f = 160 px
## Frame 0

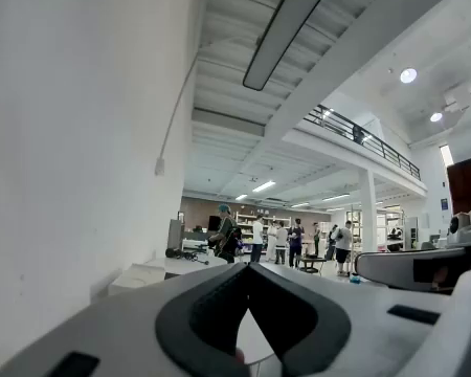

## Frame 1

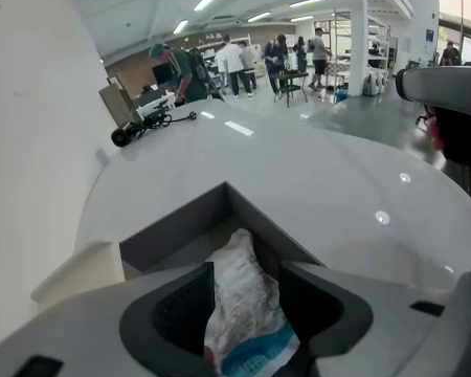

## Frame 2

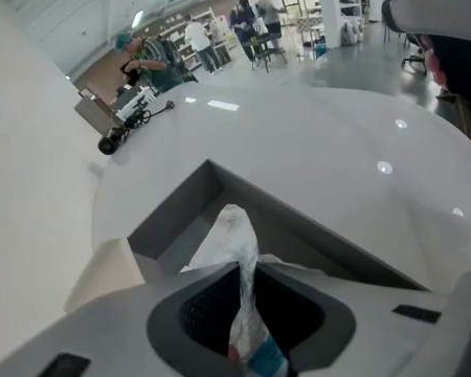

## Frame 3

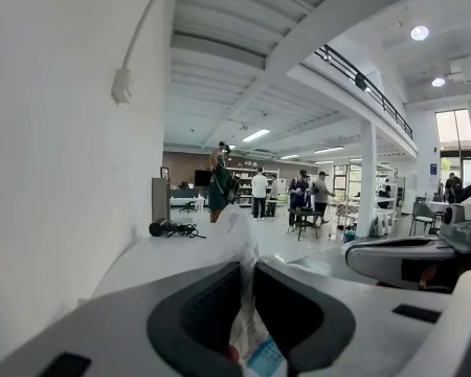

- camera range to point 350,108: 2.12 meters
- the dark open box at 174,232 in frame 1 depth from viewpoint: 0.16 meters
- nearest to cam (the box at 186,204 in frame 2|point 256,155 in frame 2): the box at 186,204 in frame 2
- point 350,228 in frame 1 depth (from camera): 0.15 meters
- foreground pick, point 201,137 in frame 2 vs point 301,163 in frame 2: point 301,163 in frame 2
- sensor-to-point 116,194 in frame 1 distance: 0.32 meters
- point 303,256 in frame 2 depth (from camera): 0.14 meters
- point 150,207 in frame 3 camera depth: 1.32 meters
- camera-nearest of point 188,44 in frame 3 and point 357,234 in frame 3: point 188,44 in frame 3
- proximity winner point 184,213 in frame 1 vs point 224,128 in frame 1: point 184,213 in frame 1
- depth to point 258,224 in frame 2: 0.18 meters
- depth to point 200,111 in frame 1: 0.60 meters
